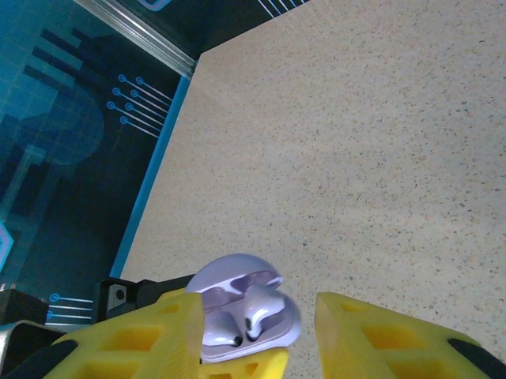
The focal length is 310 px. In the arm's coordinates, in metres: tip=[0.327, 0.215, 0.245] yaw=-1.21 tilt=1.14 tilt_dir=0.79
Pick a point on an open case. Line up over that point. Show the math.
Open case: at (246, 312)
Where the gripper would land: (454, 343)
Offset right in the picture ≈ -0.028 m
Offset up in the picture ≈ 0.004 m
Picture right, in the arm's axes = (cos(yaw), sin(yaw)) = (cos(-1.21), sin(-1.21)) = (0.353, -0.936)
Picture up, in the arm's axes = (-sin(yaw), cos(yaw)) = (0.936, 0.353)
Move = offset right · picture right + offset up · picture up = -0.028 · (0.353, -0.936) + 0.004 · (0.936, 0.353) = (-0.006, 0.028) m
New position = tip + move = (0.327, 0.215) + (-0.006, 0.028) = (0.321, 0.243) m
Length of the move = √((-0.006)² + 0.028²) = 0.029 m
Lined up to begin with (within 0.02 m)? 0.029 ≥ 0.02, so no
